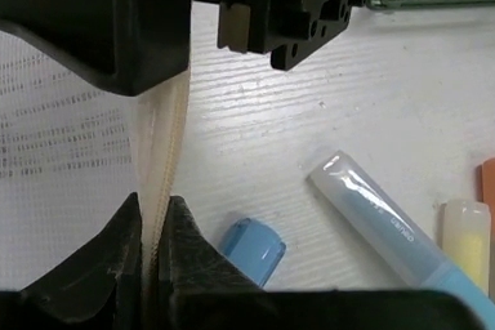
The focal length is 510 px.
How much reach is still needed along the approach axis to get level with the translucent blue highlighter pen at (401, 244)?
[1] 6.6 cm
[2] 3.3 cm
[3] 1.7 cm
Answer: 2
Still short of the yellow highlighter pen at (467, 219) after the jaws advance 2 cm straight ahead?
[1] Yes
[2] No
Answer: 1
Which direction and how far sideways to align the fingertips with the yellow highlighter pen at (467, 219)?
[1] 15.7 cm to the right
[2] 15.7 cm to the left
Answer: 1
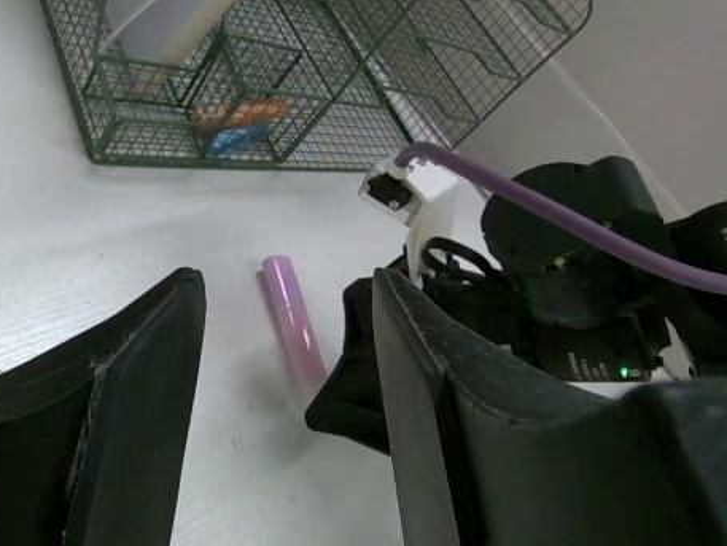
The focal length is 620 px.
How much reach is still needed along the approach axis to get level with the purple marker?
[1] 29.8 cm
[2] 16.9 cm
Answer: 2
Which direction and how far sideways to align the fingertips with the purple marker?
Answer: 1.6 cm to the left.
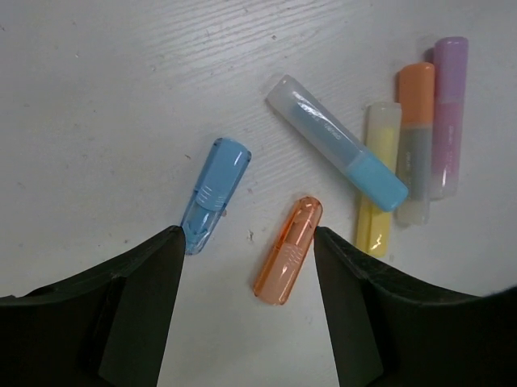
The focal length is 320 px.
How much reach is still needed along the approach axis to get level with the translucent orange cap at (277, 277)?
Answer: 1.9 cm.
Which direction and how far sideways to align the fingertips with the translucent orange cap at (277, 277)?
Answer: 1.8 cm to the right.
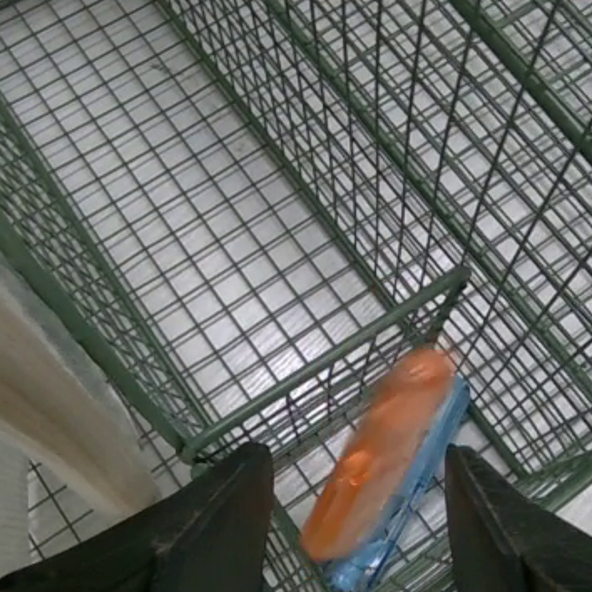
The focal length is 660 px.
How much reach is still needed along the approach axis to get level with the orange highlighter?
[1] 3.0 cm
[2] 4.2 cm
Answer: 1
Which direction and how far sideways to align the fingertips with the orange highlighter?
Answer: 0.3 cm to the right.
